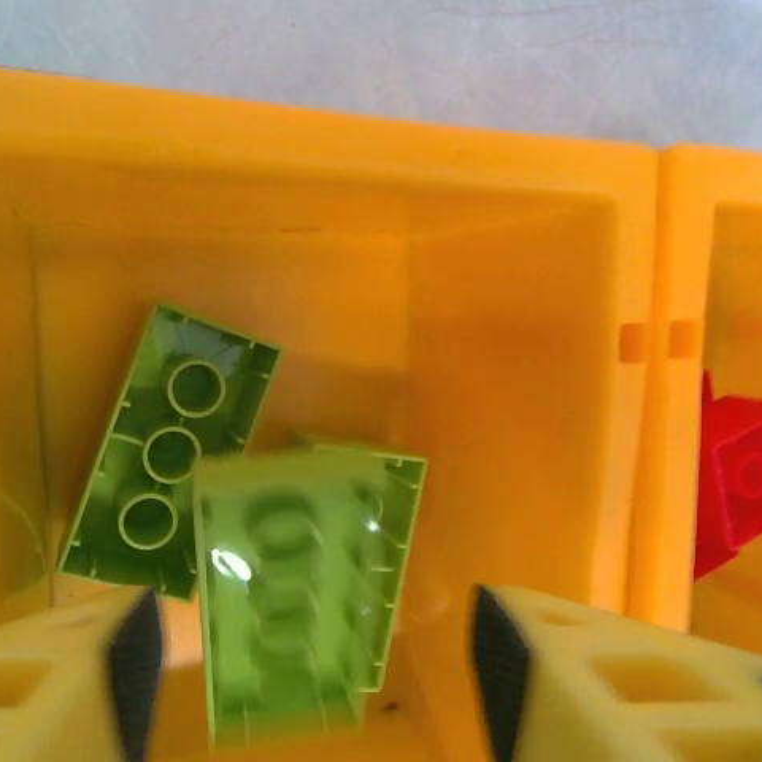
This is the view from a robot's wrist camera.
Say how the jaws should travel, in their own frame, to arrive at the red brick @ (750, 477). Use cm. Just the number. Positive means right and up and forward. +11.7, -2.3, +6.9
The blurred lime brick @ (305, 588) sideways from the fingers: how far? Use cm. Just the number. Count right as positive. -0.2
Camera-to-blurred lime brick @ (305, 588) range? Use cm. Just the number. 12.5
